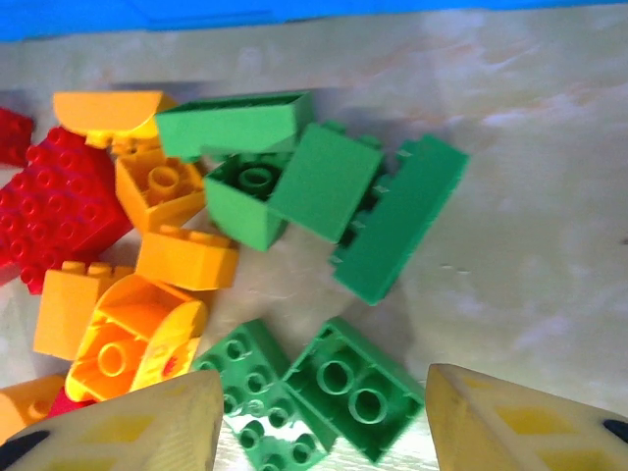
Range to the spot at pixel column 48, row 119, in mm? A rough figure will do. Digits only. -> 228
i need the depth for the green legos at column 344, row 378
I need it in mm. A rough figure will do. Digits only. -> 152
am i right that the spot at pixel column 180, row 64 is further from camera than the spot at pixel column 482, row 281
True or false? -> True
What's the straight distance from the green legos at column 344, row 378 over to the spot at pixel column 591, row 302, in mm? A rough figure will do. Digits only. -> 100
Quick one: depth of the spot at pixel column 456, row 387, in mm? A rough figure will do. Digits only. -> 76
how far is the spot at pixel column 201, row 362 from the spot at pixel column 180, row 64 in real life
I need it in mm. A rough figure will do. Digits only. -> 156
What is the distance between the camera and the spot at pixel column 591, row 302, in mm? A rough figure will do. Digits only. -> 147
